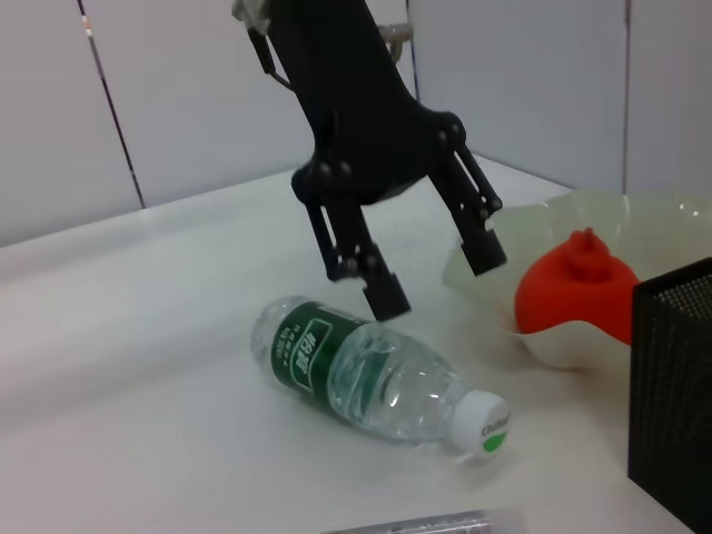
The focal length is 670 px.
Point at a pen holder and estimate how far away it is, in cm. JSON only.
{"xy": [671, 362], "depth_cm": 28.7}
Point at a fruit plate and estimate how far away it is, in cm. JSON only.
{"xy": [659, 234], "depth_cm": 51.7}
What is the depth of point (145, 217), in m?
0.825
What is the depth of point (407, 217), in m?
0.706
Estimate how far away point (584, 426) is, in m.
0.382
